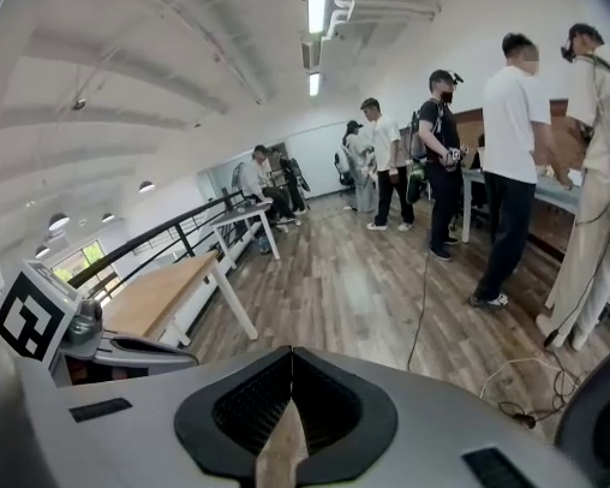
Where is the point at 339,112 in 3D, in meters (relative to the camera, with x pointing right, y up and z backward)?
(0.993, 3.701, -4.485)

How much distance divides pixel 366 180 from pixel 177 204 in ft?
17.888

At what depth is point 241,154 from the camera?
477.6cm

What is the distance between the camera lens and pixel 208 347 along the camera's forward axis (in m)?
1.217

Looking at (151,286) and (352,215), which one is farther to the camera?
(352,215)

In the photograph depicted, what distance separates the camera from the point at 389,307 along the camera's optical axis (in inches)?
47.66

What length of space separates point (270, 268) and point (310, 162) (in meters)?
4.097

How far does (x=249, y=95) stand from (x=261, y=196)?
3.652m

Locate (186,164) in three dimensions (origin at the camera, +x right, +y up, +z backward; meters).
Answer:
(-3.488, 2.454, -4.565)

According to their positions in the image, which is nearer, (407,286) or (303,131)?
(407,286)

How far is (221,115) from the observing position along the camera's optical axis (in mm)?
4247

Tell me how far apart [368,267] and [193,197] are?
5.428 metres

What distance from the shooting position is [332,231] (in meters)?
2.814

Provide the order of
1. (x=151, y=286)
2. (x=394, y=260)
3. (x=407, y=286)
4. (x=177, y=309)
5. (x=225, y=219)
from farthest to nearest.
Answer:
(x=225, y=219) > (x=394, y=260) > (x=407, y=286) > (x=151, y=286) > (x=177, y=309)

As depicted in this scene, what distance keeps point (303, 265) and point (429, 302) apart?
134.9 centimetres

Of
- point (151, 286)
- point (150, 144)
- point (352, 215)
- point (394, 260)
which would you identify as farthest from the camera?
point (150, 144)

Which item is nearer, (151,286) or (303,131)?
(151,286)

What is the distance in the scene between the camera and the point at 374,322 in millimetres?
1125

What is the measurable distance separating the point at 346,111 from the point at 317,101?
83.9cm

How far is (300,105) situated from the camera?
4.403 m

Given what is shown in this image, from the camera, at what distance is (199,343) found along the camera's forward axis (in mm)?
1282

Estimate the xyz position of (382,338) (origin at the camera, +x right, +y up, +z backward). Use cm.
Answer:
(49.1, -57.9, -99.7)

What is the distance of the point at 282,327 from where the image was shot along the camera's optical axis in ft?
4.236
